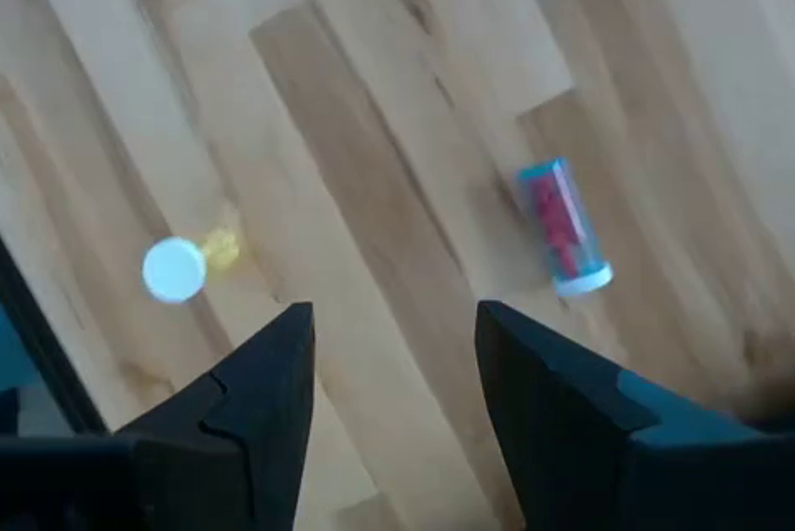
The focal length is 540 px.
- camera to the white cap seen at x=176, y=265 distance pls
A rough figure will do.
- About 22 cm.
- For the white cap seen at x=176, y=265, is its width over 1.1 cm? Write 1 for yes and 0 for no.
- 1
